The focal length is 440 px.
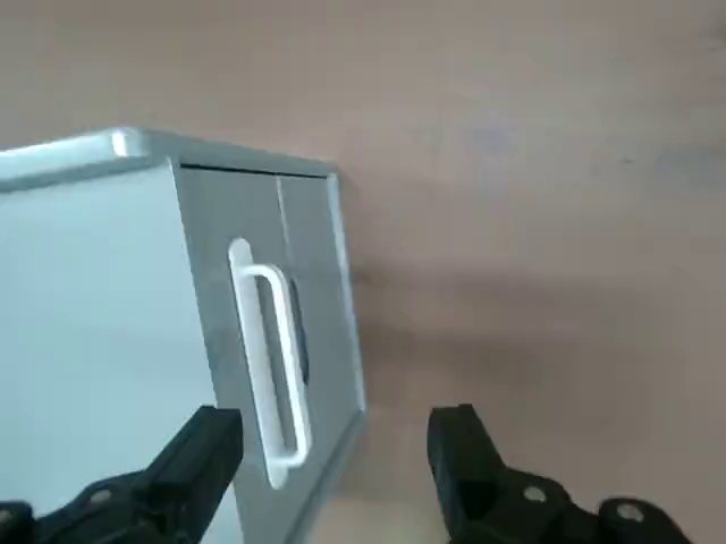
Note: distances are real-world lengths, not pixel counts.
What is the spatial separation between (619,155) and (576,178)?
5.0cm

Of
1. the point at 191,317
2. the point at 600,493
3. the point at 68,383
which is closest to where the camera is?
the point at 191,317

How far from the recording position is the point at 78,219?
0.285 metres

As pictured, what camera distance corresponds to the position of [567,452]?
22.11 inches

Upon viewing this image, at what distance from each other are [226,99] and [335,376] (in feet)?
1.288

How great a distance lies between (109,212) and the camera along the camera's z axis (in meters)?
0.279

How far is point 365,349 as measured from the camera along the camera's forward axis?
60.1 cm

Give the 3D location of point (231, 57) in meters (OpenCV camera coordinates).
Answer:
(-0.177, -0.289, 0.572)

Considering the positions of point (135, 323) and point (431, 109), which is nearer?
point (135, 323)

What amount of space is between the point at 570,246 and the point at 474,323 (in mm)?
147

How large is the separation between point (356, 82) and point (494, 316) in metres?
0.339

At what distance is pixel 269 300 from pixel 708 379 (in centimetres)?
51.2

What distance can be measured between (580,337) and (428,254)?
0.691 feet

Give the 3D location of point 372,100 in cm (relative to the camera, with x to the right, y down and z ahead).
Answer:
(0.8, -21.8, 54.0)

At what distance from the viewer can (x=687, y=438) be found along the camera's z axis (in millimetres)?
524

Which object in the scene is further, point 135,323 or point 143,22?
point 143,22

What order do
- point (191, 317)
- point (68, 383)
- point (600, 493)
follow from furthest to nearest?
1. point (600, 493)
2. point (68, 383)
3. point (191, 317)

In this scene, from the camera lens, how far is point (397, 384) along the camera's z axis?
0.600 metres

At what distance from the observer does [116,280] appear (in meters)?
0.288

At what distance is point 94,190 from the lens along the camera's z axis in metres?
0.277

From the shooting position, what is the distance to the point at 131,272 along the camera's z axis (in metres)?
0.284

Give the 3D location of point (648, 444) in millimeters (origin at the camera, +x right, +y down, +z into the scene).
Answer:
(348, 208, 536)

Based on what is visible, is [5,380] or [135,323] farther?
[5,380]
